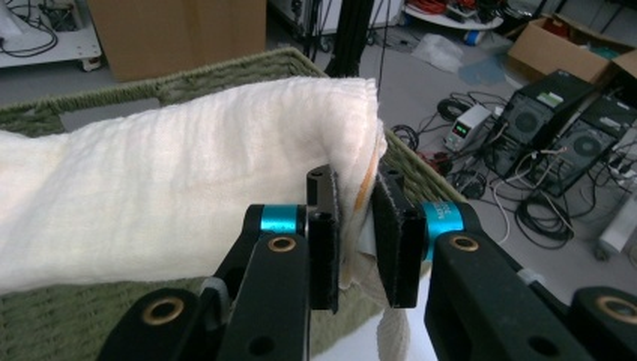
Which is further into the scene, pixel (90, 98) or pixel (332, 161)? pixel (90, 98)
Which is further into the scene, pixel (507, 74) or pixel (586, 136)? pixel (507, 74)
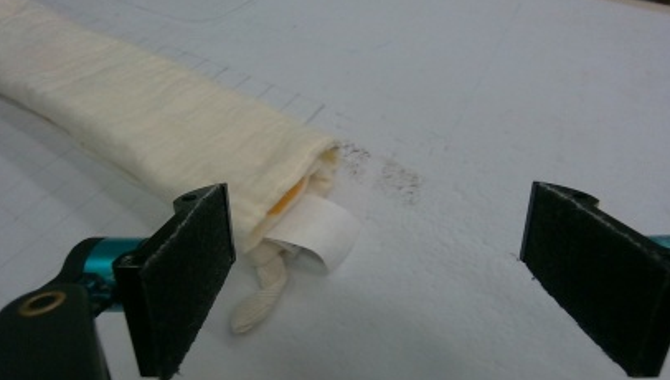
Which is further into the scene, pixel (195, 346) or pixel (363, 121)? pixel (363, 121)
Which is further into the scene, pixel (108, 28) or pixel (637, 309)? pixel (108, 28)
